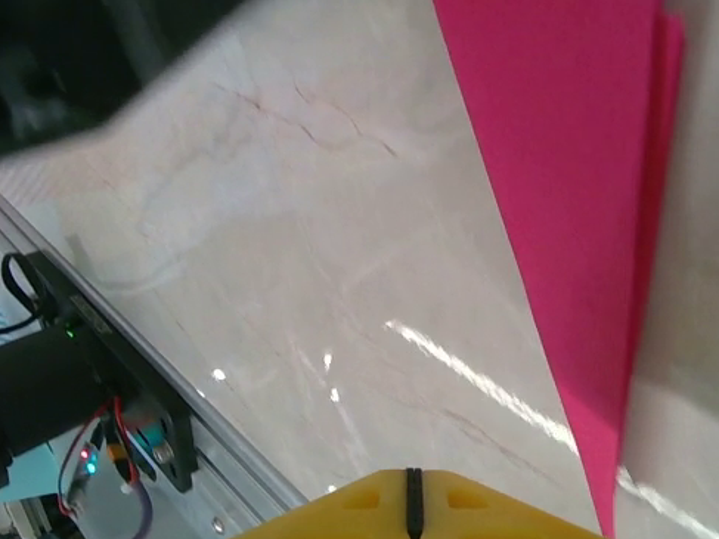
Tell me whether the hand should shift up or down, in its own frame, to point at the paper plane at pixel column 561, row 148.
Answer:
up
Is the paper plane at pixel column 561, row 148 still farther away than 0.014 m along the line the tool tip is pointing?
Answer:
yes
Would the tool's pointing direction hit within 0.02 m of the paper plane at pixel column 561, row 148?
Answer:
no
